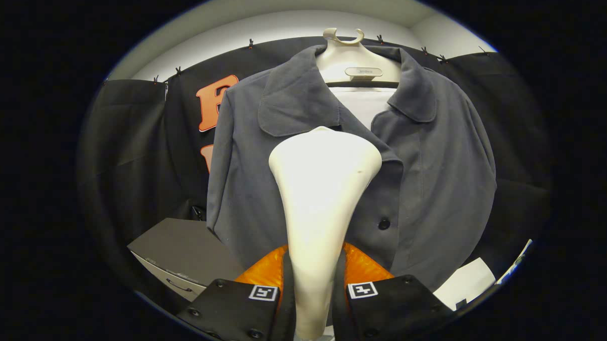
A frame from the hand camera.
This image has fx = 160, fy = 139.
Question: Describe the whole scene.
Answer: A dark grey collared jacket hangs on a cream hanger in front of black curtains, with orange letter-like shapes behind it on the left. In the foreground, a gripper with black-and-white markers and orange parts holds a smooth cream object. A dark-topped box sits at the lower left.

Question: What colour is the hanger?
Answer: Cream or off-white

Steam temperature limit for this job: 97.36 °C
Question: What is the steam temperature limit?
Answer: 97.36 °C

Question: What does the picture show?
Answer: A gripper holds a cream-coloured object in front of a dark grey jacket on a hanger.

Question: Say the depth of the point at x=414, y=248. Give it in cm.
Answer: 17.5 cm

